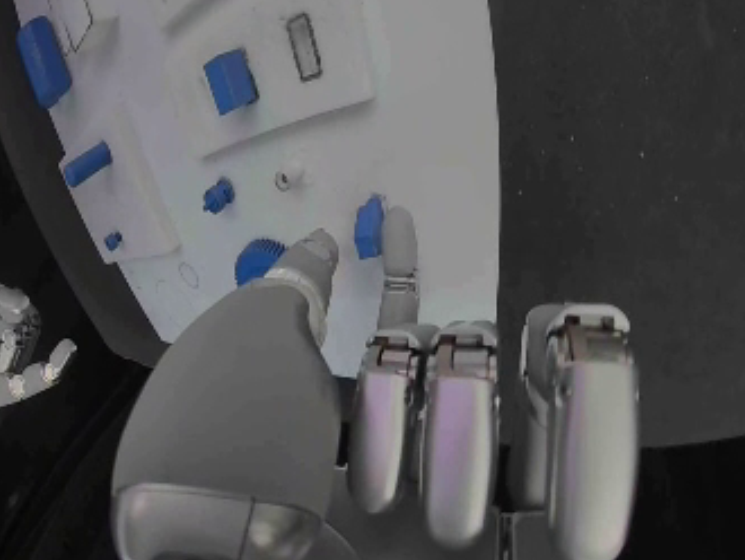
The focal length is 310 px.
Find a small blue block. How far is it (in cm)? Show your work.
Position in the image: (231, 84)
Edge pixels: (223, 55), (239, 107)
Size in pixels = √((239 − 223)² + (107 − 55)²) = 54 px
Real size ≈ 2.1 cm
Distance from the camera = focal length × real size ÷ size in pixels = 310 × 2.1 ÷ 54 = 12.1 cm
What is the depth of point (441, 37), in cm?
10.4
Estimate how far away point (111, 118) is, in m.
0.176
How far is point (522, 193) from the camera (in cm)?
12.9
